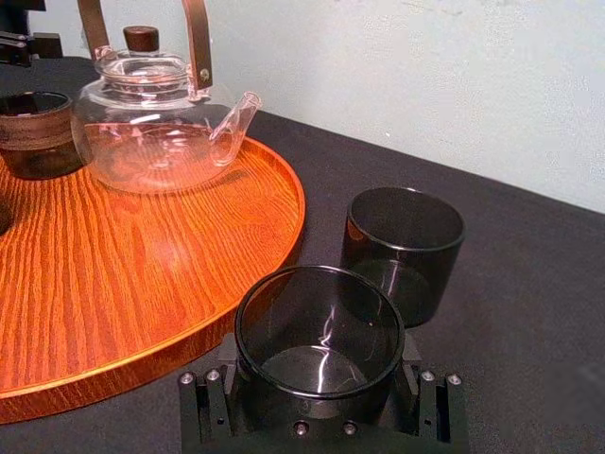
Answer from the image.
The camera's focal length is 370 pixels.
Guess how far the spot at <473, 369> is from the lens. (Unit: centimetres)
The camera is 19.4 centimetres from the spot at <473, 369>.

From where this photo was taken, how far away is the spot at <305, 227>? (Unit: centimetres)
29.4 centimetres from the camera.

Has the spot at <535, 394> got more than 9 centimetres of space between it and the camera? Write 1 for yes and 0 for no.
1

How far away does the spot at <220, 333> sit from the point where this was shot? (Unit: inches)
7.8 inches.

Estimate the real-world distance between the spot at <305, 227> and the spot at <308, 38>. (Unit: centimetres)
26.9 centimetres

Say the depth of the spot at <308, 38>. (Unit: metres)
0.440 metres.

